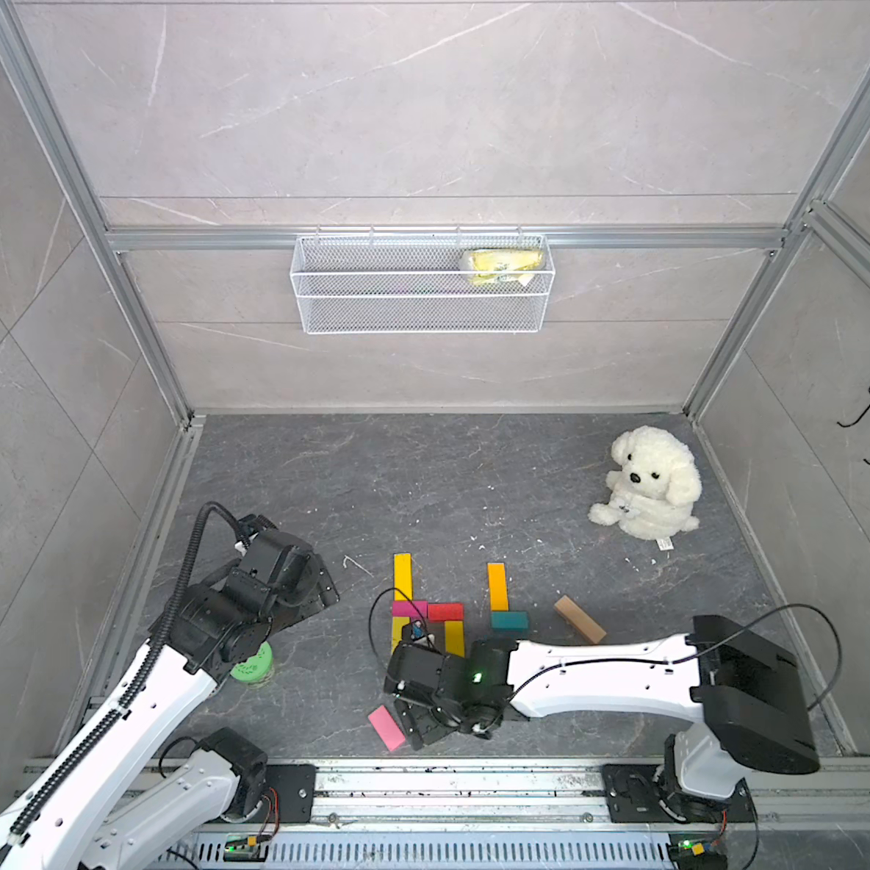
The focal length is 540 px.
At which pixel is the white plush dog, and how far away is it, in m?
(654, 491), 0.910 m
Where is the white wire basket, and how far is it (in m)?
(459, 283), 0.913 m
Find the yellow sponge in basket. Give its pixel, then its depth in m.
(483, 264), 0.872 m
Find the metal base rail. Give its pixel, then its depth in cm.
(356, 815), 74.3 cm
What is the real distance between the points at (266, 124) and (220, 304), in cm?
35.8
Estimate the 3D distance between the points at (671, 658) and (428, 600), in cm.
51.4
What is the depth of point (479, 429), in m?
1.204
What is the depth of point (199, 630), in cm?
48.4
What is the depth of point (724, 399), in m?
1.200
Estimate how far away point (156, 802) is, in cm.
55.0
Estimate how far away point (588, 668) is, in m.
0.504
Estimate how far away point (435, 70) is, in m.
0.750
